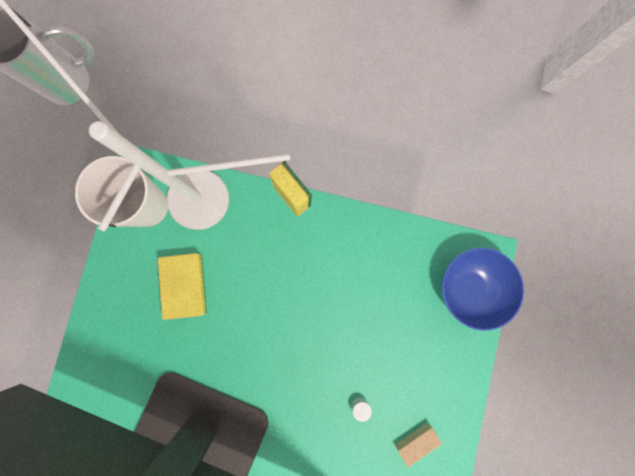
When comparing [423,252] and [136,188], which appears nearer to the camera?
[136,188]

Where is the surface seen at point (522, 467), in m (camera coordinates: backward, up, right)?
(-1.418, -0.816, 0.729)

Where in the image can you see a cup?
[107,185]

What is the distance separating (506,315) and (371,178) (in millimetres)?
864

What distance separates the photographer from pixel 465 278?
76.8cm

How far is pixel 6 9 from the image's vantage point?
16.23 inches

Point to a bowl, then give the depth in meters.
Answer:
(482,289), 0.767 meters

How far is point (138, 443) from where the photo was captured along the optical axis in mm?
620

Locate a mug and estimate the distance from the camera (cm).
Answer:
(37,65), 48.1 cm

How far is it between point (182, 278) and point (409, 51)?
1.29 metres

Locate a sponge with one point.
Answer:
[182, 285]

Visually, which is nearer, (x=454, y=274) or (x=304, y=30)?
(x=454, y=274)

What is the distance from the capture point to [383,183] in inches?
58.94

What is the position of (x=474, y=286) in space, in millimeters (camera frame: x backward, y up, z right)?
(-767, -94, 301)

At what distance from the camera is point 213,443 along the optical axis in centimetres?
72.3

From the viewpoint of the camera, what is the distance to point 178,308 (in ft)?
2.38

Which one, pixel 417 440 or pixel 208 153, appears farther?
pixel 208 153

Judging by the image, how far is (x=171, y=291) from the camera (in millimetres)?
726

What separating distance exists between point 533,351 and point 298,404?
1.09 meters

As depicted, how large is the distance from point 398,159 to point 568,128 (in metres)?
0.67

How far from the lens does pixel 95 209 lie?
53.1 centimetres
